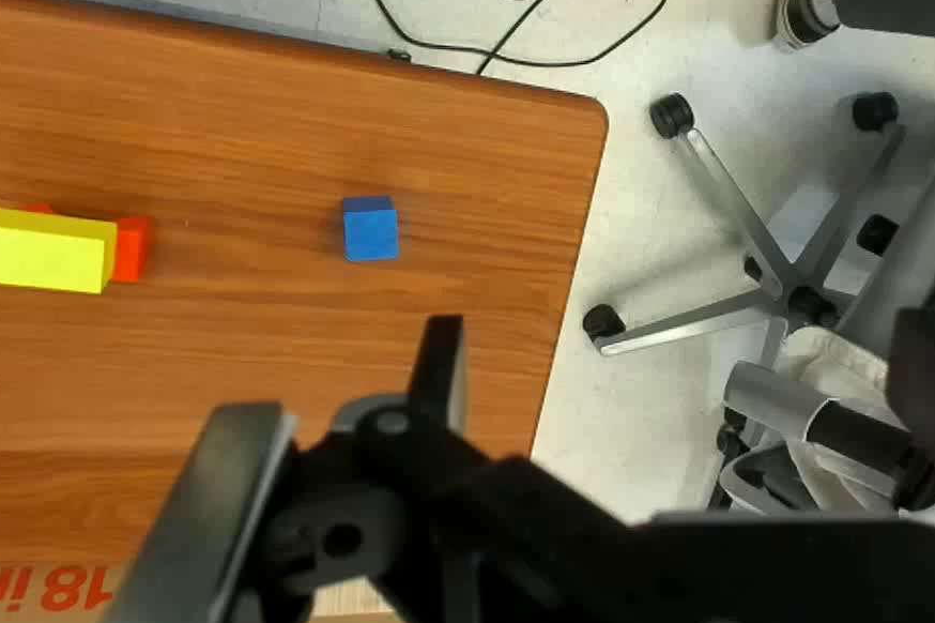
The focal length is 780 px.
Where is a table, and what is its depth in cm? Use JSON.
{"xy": [239, 349], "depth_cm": 47.9}
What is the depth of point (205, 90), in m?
0.42
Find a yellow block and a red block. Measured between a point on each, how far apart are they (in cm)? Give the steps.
Yellow block: at (35, 253), depth ≈ 37.1 cm
Red block: at (132, 249), depth ≈ 41.7 cm
Gap across the image ≈ 2.1 cm
Depth gap = 41.7 - 37.1 = 4.6 cm
Straight-line distance = sqrt(gap across the image^2 + depth gap^2) = sqrt(2.1^2 + 4.6^2) = 5.1 cm
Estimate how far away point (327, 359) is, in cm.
49.6
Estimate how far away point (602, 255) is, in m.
1.30
